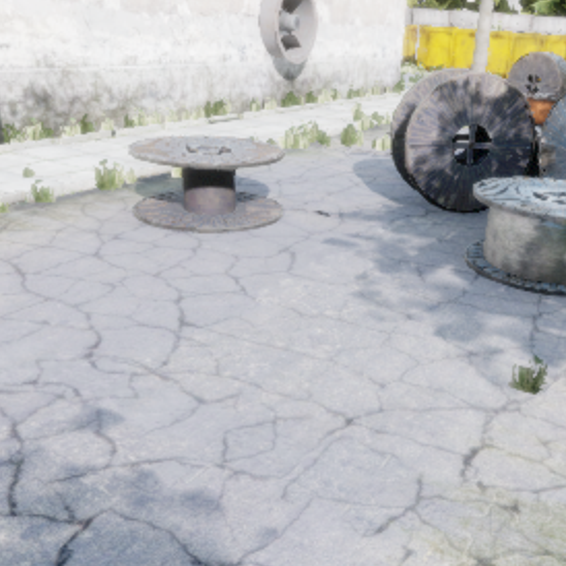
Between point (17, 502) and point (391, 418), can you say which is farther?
point (391, 418)

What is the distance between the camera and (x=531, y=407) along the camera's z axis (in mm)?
4875

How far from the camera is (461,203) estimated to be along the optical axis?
1007 centimetres

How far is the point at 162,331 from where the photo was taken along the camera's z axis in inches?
241

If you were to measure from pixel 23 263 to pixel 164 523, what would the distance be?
467 cm

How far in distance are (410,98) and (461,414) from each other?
669 centimetres

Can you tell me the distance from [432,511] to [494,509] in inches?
15.2

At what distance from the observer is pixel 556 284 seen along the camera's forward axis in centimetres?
721

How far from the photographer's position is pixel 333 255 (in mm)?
8153

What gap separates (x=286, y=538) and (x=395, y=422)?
4.55 ft

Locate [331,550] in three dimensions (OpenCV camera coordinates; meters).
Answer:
(0.28, 1.47, 3.56)

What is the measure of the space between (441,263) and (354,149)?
7458 mm

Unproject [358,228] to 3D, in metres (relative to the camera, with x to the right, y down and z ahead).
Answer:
(1.10, -0.75, 9.25)

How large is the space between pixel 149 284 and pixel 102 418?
8.32ft

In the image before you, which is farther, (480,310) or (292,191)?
(292,191)

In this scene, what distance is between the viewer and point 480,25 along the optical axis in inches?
871

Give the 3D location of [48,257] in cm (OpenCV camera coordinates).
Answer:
(-255, -27, 788)

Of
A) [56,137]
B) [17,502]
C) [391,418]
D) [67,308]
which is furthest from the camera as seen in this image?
[56,137]

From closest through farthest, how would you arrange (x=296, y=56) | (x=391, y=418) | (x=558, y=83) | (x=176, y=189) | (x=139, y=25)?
(x=391, y=418) < (x=176, y=189) < (x=139, y=25) < (x=296, y=56) < (x=558, y=83)

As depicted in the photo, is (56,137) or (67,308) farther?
(56,137)

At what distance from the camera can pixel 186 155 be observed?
906 cm

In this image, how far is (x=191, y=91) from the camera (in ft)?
57.9

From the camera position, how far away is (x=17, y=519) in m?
3.87
